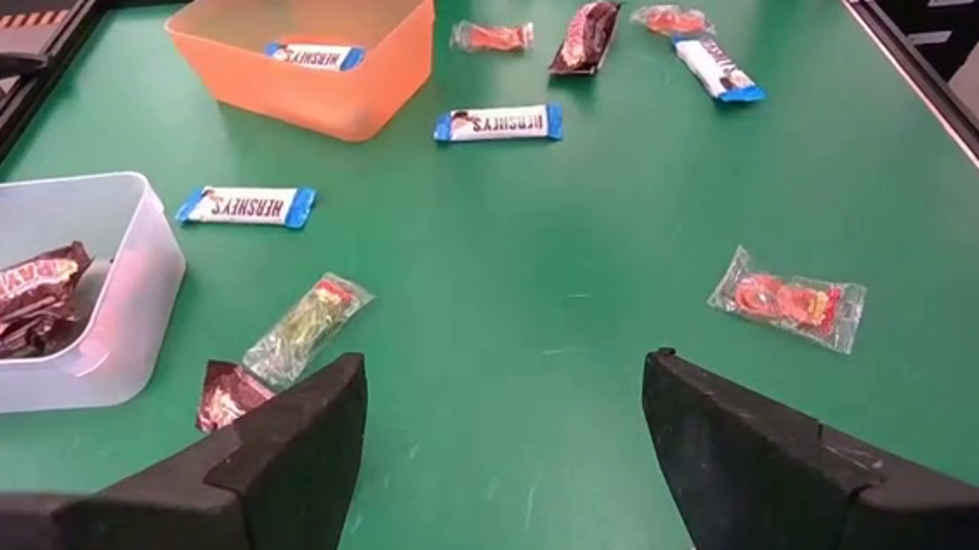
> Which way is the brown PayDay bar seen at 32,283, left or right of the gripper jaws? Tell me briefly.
Left!
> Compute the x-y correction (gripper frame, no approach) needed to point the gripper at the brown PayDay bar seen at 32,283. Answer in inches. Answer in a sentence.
It's 10.6 inches left and 2.5 inches down in the gripper's frame.
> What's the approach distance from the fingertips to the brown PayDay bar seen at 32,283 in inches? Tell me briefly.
That'd be 8.6 inches.
